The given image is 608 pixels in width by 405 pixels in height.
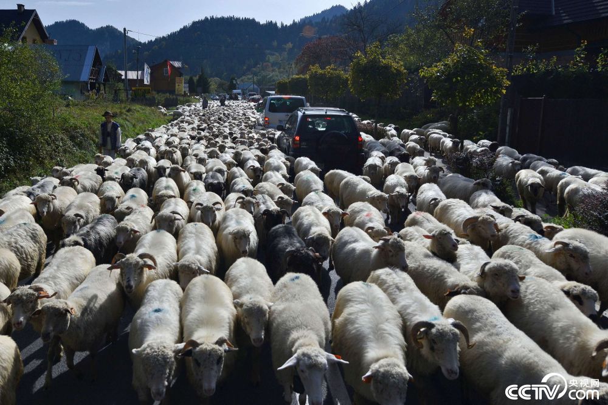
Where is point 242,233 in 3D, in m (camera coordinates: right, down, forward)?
(-0.94, 0.48, 6.99)

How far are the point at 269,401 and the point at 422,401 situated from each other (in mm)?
1495

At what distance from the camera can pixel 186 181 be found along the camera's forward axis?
11812 millimetres

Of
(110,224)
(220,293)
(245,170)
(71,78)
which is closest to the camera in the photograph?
(220,293)

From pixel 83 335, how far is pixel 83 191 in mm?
6375

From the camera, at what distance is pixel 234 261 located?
7.17 meters

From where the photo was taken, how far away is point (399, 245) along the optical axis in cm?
611

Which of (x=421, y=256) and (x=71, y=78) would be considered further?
(x=71, y=78)

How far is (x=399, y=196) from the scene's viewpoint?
9961 mm

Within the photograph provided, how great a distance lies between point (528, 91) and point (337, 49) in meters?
57.0

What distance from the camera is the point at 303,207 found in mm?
8867

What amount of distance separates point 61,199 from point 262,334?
6.59m

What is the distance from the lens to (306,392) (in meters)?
3.98

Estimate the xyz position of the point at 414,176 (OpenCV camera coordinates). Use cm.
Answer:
(279, -67, 1163)

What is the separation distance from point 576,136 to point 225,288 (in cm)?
1639

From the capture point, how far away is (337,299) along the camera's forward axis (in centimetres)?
541

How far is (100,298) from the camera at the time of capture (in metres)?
5.40

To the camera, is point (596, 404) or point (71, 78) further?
point (71, 78)

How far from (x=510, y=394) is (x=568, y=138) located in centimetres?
1613

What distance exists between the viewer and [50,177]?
36.9 feet

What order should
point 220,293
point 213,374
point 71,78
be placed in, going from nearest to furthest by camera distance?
1. point 213,374
2. point 220,293
3. point 71,78

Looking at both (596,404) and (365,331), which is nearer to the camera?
(596,404)

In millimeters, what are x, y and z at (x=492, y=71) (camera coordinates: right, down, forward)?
(6975, -4841, 17000)
